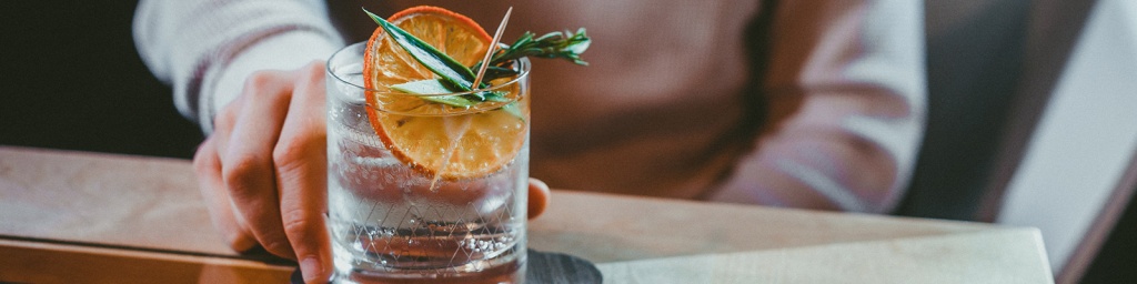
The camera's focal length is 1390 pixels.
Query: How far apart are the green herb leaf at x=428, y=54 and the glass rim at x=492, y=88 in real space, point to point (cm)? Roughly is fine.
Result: 3 cm
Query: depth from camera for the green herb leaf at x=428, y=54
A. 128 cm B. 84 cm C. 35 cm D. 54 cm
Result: D
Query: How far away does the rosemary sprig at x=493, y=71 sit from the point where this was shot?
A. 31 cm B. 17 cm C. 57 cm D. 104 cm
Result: C
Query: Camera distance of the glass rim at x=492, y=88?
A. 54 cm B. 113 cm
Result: A
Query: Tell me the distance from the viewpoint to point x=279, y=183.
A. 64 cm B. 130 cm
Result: A
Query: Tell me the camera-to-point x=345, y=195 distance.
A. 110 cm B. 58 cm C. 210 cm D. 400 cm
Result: B
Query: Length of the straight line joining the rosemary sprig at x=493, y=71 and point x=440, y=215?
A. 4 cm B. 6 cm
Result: B
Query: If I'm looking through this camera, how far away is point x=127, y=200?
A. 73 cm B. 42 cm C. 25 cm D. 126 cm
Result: A
